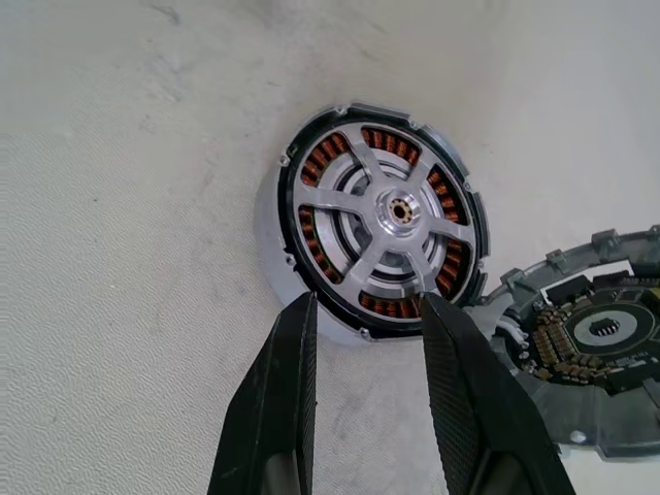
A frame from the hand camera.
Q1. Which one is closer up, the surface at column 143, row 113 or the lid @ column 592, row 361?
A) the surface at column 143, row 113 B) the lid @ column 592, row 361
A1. B)

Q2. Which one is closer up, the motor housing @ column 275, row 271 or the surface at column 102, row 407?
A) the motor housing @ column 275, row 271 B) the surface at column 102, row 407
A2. B)

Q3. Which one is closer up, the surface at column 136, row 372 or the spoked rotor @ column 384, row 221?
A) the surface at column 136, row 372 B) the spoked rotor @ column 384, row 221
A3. A)

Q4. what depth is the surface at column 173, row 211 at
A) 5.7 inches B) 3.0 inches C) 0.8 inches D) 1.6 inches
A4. A)

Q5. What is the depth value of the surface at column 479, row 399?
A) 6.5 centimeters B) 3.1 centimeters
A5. A)

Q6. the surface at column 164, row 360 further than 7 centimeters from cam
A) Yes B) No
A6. A)

